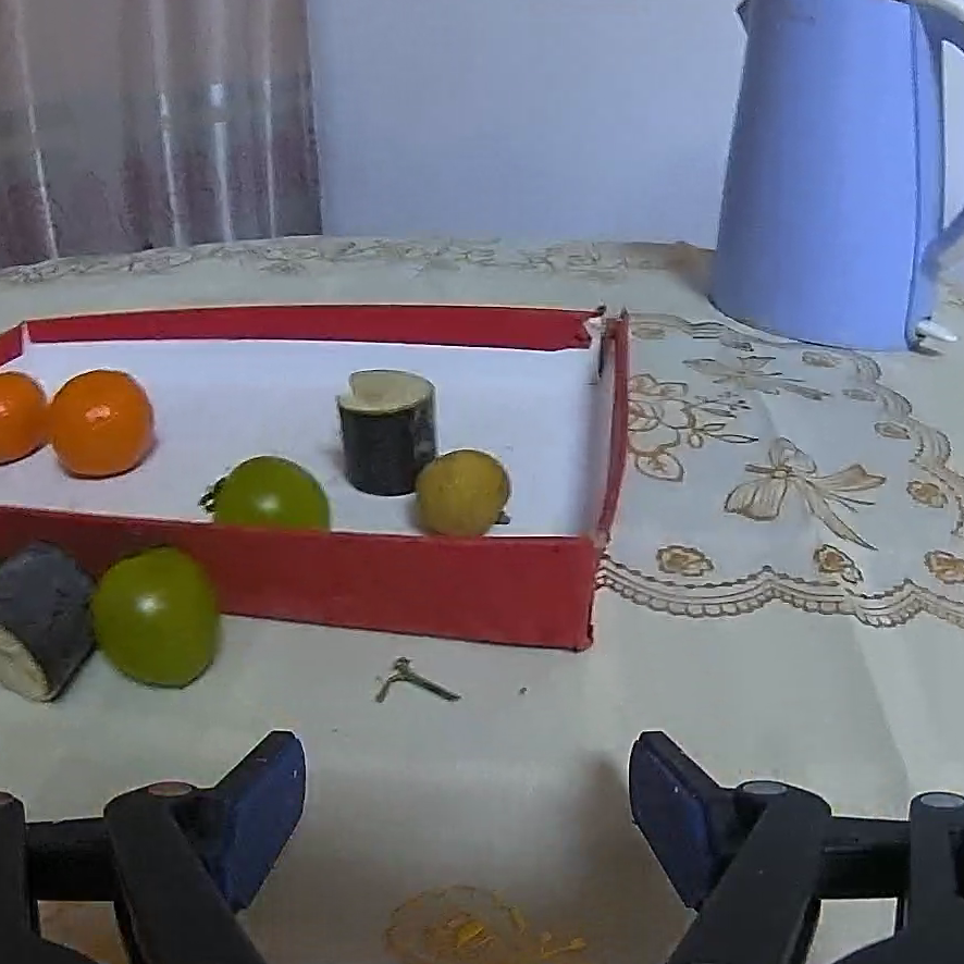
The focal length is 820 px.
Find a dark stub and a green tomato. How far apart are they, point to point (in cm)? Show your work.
Dark stub: at (33, 621), depth ≈ 18.8 cm
Green tomato: at (156, 616), depth ≈ 19.6 cm
Difference in the image plane ≈ 3.3 cm
Depth difference = 19.6 - 18.8 = 0.8 cm
Total distance = √(difference in the image plane² + depth difference²) = √(3.3² + 0.8²) = 3.4 cm
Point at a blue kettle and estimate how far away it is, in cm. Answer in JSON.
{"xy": [857, 168], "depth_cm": 40.2}
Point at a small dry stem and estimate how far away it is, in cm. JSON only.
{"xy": [411, 681], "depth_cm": 21.0}
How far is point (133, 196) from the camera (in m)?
1.12
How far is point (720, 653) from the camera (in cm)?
21.7
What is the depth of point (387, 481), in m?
0.29
